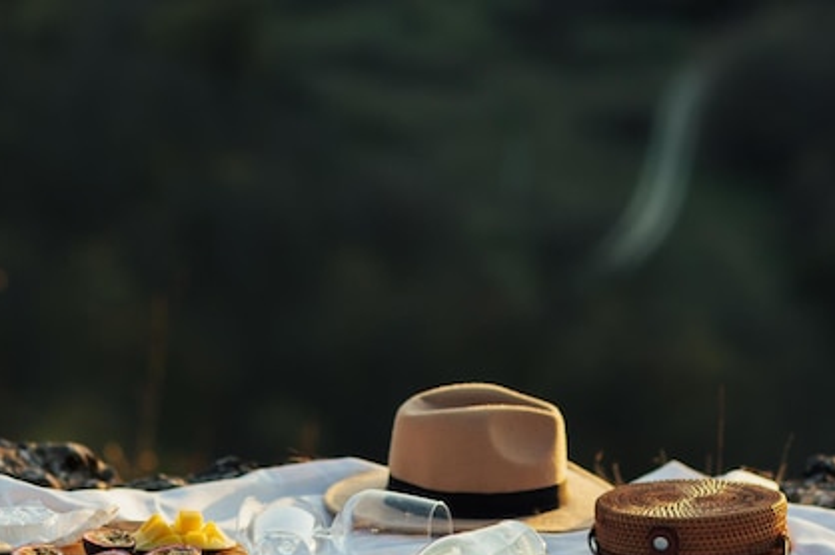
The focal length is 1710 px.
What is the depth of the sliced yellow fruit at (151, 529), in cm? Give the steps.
Edges: (134, 534), (173, 534)
Actual span ≈ 7.9 cm
Span in pixels = 173 - 134 = 39 px
Depth = focal length × actual span / span in pixels = 1710 × 7.9 / 39 = 346.4 cm
